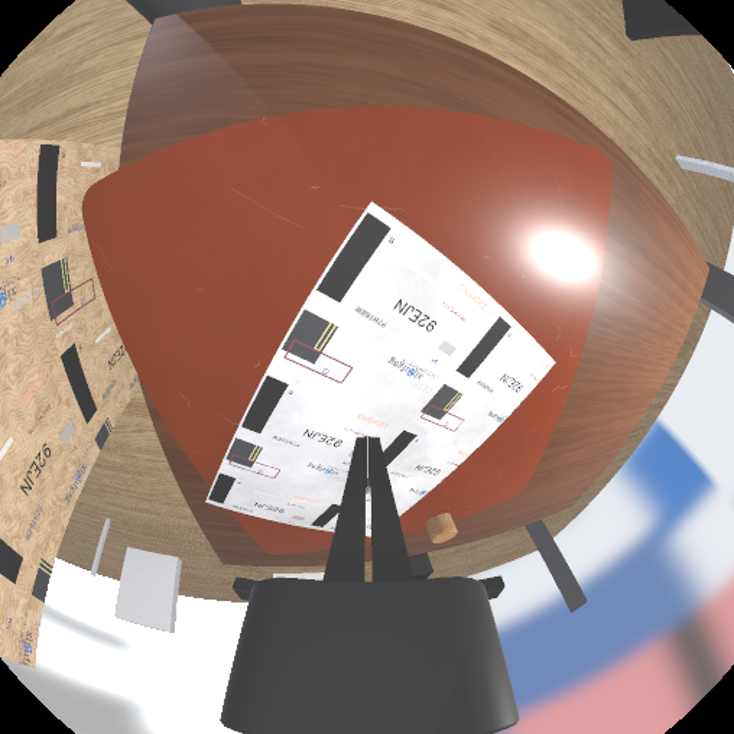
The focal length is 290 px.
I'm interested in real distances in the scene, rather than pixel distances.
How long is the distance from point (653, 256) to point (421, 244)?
280 millimetres

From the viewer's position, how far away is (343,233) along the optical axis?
14.4 cm

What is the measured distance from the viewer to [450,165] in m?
0.132

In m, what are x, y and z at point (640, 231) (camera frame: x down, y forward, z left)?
(-0.130, 0.170, -0.262)

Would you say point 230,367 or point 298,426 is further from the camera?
point 298,426

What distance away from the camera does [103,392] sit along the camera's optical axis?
45.7cm

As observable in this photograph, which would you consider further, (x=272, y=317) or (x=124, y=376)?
(x=124, y=376)

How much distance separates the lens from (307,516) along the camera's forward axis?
0.280 m

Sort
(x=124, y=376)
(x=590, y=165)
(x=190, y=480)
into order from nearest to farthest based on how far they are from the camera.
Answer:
(x=590, y=165), (x=190, y=480), (x=124, y=376)

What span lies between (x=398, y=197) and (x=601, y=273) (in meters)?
0.194

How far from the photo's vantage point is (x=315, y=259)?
0.490 feet

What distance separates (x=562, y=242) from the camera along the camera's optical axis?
0.547 ft

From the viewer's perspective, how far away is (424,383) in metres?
0.210

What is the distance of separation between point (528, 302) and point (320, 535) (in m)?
0.328

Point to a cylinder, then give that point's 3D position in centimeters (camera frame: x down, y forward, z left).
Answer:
(441,528), at (19.9, 31.5, -9.1)

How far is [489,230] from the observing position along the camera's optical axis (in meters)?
0.156

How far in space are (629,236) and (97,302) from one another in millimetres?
835

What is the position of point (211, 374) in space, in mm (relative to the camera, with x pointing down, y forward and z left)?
(5, 173, 102)
